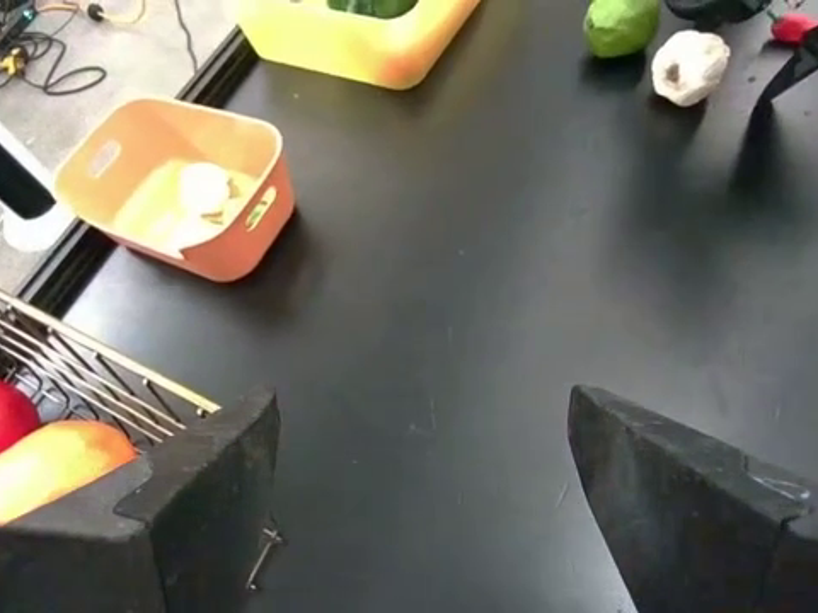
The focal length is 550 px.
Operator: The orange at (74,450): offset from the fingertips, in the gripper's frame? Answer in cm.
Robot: 15.9 cm left, 10.1 cm down, 13.3 cm forward
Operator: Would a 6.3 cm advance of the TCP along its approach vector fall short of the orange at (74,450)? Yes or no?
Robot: Yes
